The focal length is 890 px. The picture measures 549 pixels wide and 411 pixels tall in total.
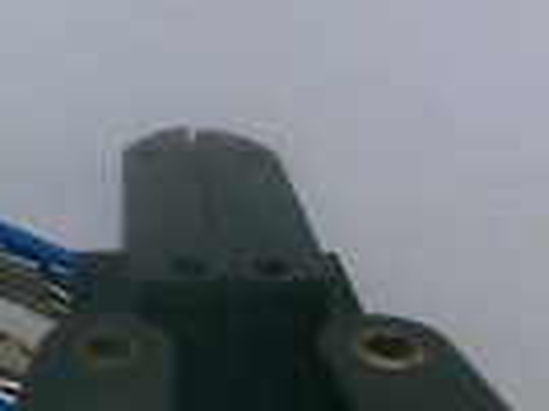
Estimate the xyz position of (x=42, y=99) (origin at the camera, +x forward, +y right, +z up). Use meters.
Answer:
(0.180, -0.049, 0.022)

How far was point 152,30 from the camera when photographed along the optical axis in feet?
0.669

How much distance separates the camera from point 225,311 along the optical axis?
7.2 cm

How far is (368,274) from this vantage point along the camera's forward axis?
6.73 inches

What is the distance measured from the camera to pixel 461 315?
171 millimetres

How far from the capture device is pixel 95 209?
0.164 meters

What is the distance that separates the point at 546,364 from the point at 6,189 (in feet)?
0.335

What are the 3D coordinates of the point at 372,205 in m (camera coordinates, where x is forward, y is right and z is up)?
(0.183, 0.018, 0.000)

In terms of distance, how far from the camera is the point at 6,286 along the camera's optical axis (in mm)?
108

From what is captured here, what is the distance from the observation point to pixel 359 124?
0.653 ft

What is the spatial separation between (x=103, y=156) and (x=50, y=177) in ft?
0.040

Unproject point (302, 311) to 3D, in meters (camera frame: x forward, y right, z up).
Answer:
(0.073, 0.002, -0.008)

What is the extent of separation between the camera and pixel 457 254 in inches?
7.08

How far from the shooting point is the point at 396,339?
6.8 cm
